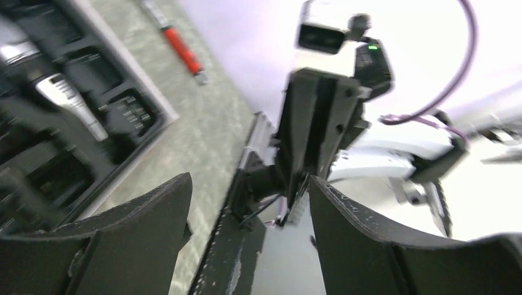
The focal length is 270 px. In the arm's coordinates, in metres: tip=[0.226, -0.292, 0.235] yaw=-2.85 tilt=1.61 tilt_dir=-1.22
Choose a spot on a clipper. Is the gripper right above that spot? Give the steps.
Clipper: at (68, 104)
Going straight down, the gripper lands at: (84, 249)
Gap right in the picture ≈ -0.075 m
Gap up in the picture ≈ 0.121 m
Picture right, in the arm's axes = (cos(yaw), sin(yaw)) = (cos(-2.85), sin(-2.85)) = (-0.958, -0.287)
Picture up, in the arm's axes = (-sin(yaw), cos(yaw)) = (0.287, -0.958)
Move = gap right × picture right + gap up × picture up = -0.075 × (-0.958, -0.287) + 0.121 × (0.287, -0.958) = (0.107, -0.094) m
Goal = tip + move = (0.226, -0.292) + (0.107, -0.094) = (0.333, -0.386) m
Length of the move = √(0.107² + (-0.094)²) = 0.142 m
Lined up (within 0.02 m)? 0.142 ≥ 0.02, so no
